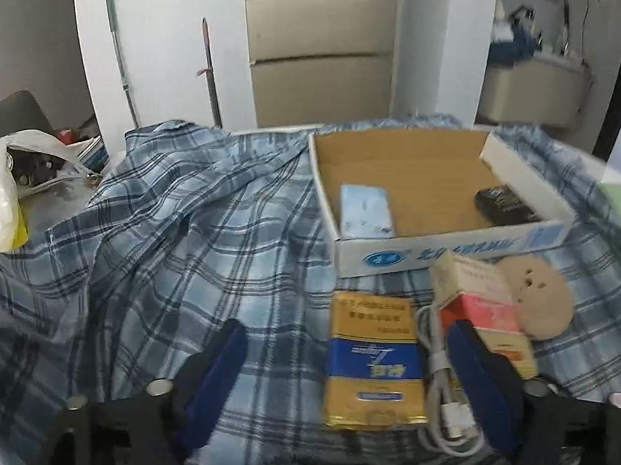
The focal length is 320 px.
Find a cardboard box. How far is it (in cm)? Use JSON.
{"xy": [432, 172], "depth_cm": 36.7}
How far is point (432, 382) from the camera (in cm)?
17.6
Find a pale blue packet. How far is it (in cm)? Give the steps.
Position in the image: (366, 214)
Endpoints: (341, 211), (390, 211)
Size in the image = 390 - 341 = 49 px
True size ≈ 4.2 cm
Depth = focal length × true size / size in the image = 320 × 4.2 / 49 = 27.4 cm
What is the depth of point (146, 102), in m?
1.294
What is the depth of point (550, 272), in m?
0.234
